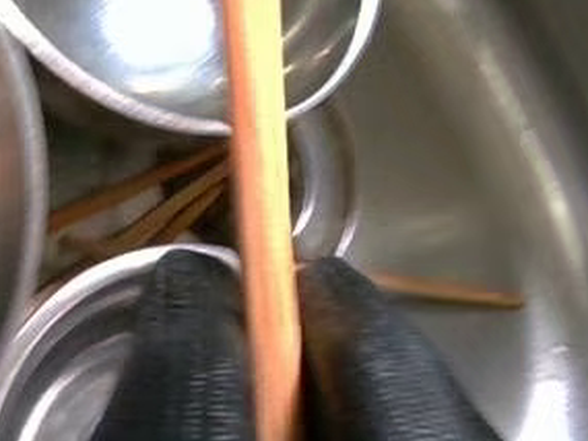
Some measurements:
the spot at 475,240 camera depth:
13.4 in.
the spot at 380,318 camera distance:
3.1 in.
proximity winner the spot at 25,221 vs the spot at 386,190:
The spot at 25,221.
direct distance the spot at 475,240–the spot at 386,190:
1.7 in.
the spot at 310,139 depth value:
11.8 in.
farther item, the spot at 114,50 vs the spot at 549,295:
The spot at 549,295.
est. distance the spot at 380,318 to the spot at 310,139:
8.9 in.
